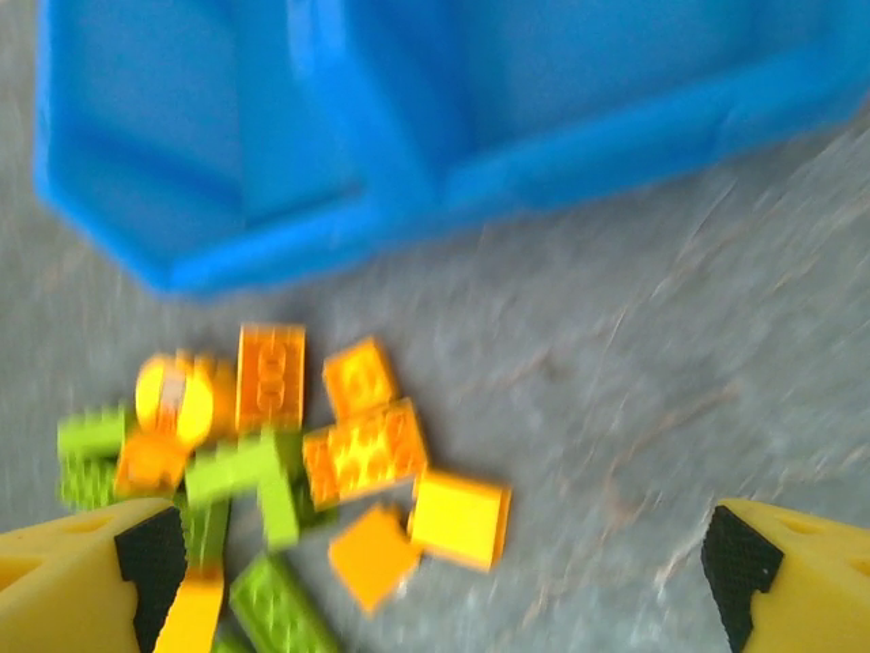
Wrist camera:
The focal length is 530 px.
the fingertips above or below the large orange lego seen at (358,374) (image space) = below
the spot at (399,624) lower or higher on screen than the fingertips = lower
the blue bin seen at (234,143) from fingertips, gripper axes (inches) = left by 5, up by 1 and forward by 11
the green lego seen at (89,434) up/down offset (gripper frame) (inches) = down by 5
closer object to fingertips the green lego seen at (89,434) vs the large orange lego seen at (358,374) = large orange lego
